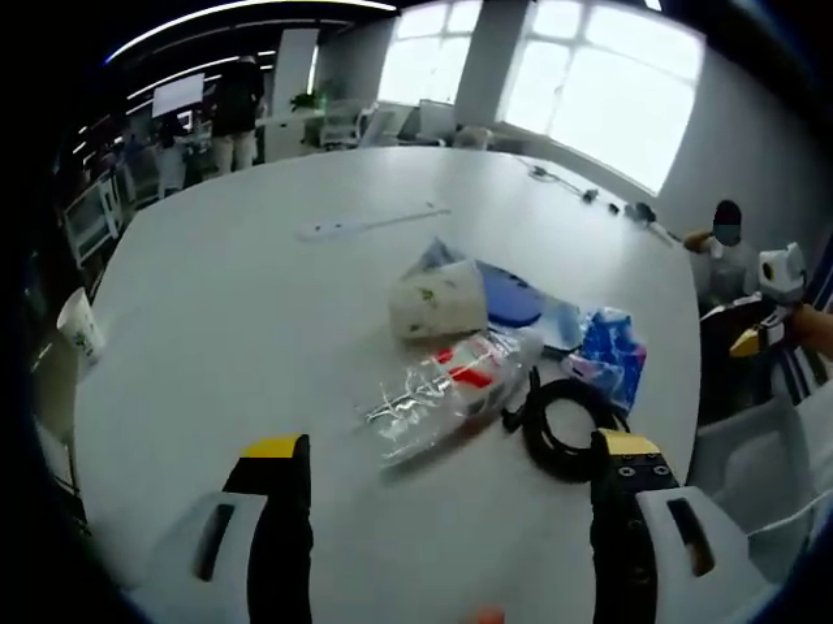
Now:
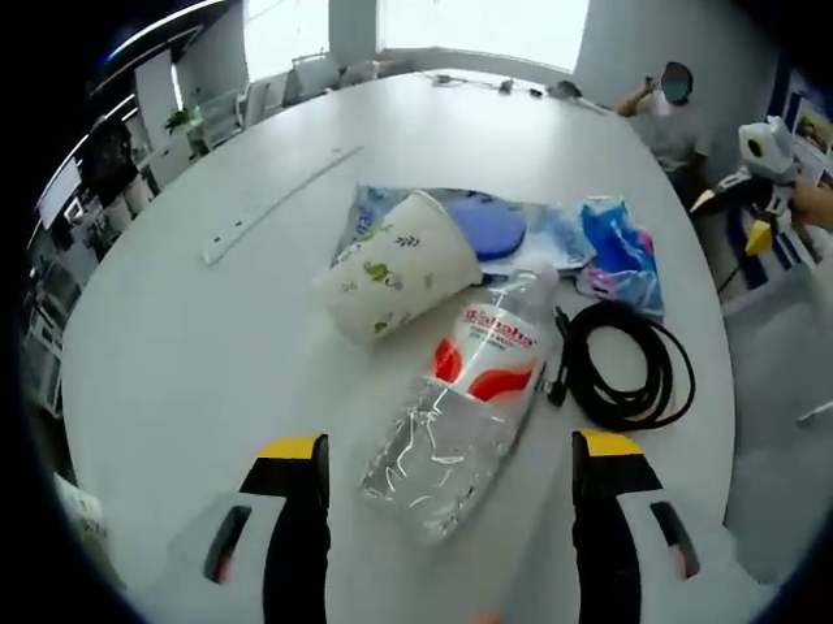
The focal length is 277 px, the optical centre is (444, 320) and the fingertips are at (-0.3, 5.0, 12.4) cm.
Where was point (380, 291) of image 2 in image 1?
[423, 307]
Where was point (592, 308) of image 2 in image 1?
[564, 382]
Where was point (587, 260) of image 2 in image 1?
[574, 347]
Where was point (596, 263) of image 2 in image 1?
[583, 352]
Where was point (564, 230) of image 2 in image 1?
[569, 323]
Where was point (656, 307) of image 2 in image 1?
[622, 401]
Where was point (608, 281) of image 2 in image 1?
[586, 367]
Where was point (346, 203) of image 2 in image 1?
[423, 247]
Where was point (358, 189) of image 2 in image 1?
[435, 241]
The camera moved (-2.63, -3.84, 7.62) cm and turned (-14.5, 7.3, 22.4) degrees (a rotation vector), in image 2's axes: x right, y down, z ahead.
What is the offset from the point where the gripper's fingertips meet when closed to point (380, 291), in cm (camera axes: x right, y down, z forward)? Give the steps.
Same point in image 1: (423, 307)
Lens distortion: small
Without the rotation = (423, 307) rotated by (14.5, -7.3, -22.4) degrees = (368, 252)
Disparity in y = 252 - 291 = -39 px
Pixels from centre = 252 - 320 = -68 px
Depth = (focal length * move down - pixels from centre * move ahead) / disparity = (277 * (-3.84) - (-68) * 7.62) / (-39) = (-1063.68 - (-518.16)) / (-39) = -545.52 / (-39) = 14.0 cm
Right of the camera = (x - centre x) * depth / focal length = (380 - 444) * 14.0 / 277 = -3.2 cm
Down from the camera = (y - centre y) * depth / focal length = (291 - 320) * 14.0 / 277 = -1.5 cm
Offset = (right, down, depth) - fingertips = (-3.2, -1.5, 14.0) - (-0.3, 5.0, 12.4) = (-2.9, -6.5, 1.6) cm
Would closing now pinch that exact spot? no
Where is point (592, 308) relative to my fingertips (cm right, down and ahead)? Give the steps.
Same point in image 1: (564, 382)
Lens distortion: small
Without the rotation = (564, 382) rotated by (14.5, -7.3, -22.4) degrees = (525, 270)
Disparity in x = 525 - 592 = -67 px
Pixels from centre = 525 - 444 = 81 px
Depth = (focal length * move right - pixels from centre * move ahead) / disparity = (277 * (-2.63) - 81 * 7.62) / (-67) = (-728.51 - 617.22) / (-67) = -1345.73 / (-67) = 20.1 cm
Right of the camera: about 12.0 cm
Down from the camera: about -1.0 cm
Offset = (right, down, depth) - fingertips = (12.0, -1.0, 20.1) - (-0.3, 5.0, 12.4) = (12.3, -6.0, 7.7) cm
Would closing now pinch that exact spot? no
